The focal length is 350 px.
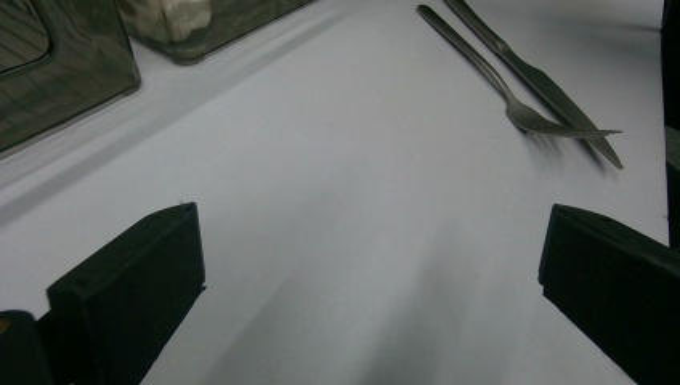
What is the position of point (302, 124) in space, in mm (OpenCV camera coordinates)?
(-20, -36, 185)

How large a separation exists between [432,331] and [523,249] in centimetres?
6.2

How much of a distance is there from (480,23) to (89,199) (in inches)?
11.48

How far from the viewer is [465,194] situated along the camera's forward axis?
0.171 m

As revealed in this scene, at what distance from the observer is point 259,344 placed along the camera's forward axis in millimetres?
116

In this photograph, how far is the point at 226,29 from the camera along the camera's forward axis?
0.210m

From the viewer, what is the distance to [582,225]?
0.243 ft

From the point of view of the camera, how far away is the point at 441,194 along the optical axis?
0.169 metres

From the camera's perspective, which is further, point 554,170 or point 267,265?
point 554,170

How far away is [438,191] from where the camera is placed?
169 mm

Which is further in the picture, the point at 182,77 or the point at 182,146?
the point at 182,77

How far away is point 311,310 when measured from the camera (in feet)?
0.412

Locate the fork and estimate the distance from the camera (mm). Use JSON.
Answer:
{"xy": [497, 81], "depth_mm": 229}

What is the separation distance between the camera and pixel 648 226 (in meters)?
0.173

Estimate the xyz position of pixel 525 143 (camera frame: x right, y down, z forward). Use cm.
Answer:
(10.8, -2.8, 20.1)

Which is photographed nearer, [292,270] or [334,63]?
[292,270]

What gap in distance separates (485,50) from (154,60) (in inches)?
9.03

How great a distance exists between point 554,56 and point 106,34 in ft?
0.992
